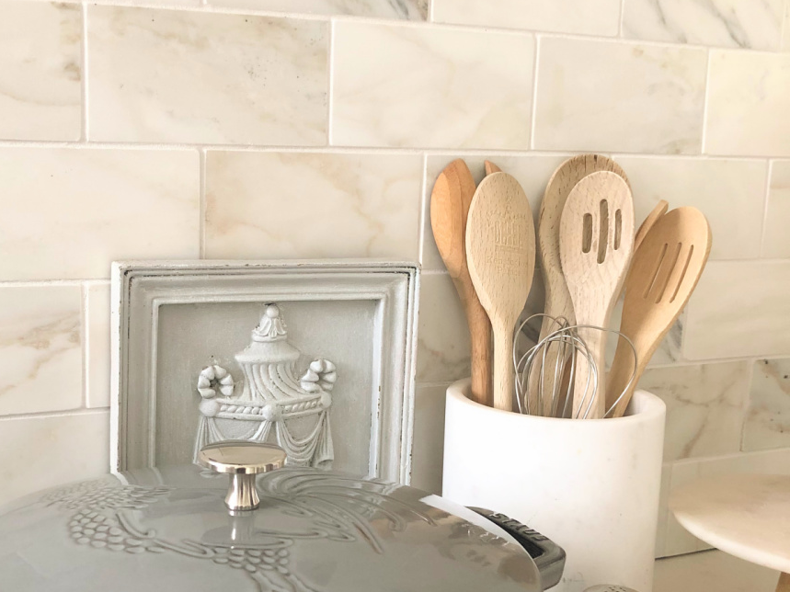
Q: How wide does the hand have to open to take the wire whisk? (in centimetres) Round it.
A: 7 cm
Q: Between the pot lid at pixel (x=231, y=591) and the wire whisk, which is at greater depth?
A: the wire whisk
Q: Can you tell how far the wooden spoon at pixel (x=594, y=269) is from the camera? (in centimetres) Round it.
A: 98 cm
